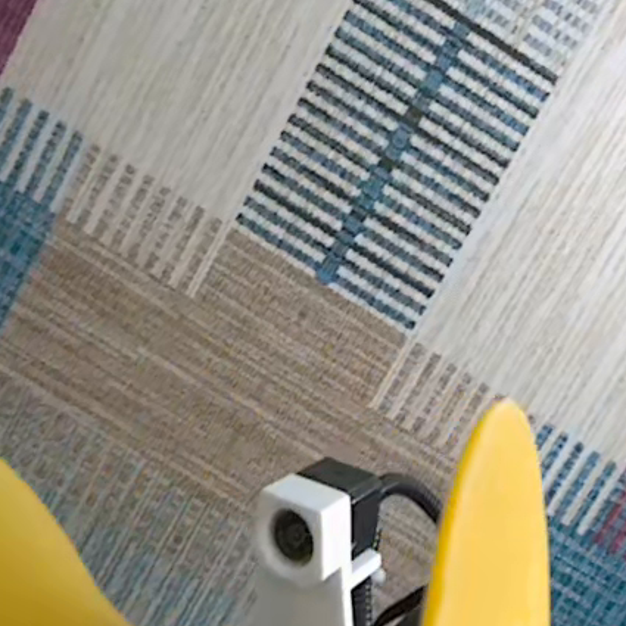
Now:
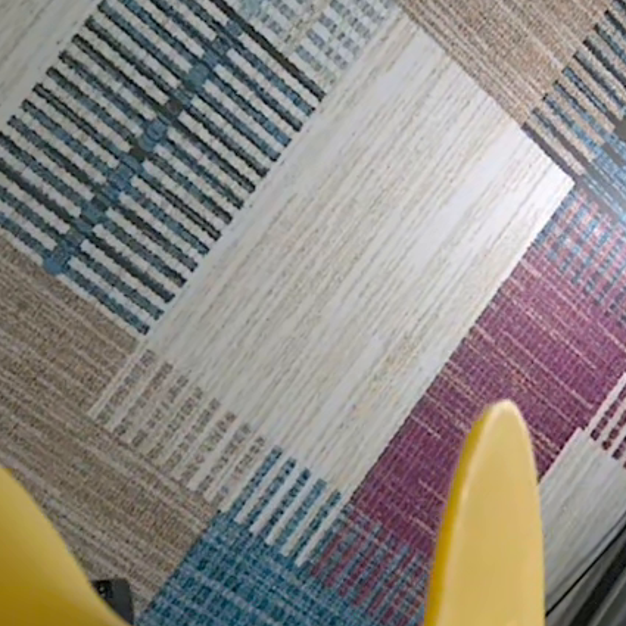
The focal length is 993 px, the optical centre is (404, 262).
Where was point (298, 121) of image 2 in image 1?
[533, 108]
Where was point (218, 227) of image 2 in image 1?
[468, 221]
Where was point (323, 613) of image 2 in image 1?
[611, 578]
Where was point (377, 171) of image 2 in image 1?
[620, 145]
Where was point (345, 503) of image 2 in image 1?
[621, 472]
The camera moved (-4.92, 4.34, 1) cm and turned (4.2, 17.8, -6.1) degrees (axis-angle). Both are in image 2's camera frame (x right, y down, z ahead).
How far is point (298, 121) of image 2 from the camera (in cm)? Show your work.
Match in image 1: (533, 108)
Lens distortion: small, but non-square pixels can throw off triangulation
Depth: about 73.4 cm
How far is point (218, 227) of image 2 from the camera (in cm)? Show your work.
Match in image 1: (468, 221)
Lens distortion: small
Without the rotation = (468, 221) rotated by (-4.2, -17.8, 6.1) degrees = (155, 285)
Parallax in x = 155 - 218 = -63 px
Pixels from centre = 155 - 404 = -249 px
Depth = (focal length * move right - pixels from centre * move ahead) / parallax = (993 * (-4.92) - (-249) * 1) / (-63) = (-4885.56 - (-249)) / (-63) = -4636.56 / (-63) = 73.6 cm
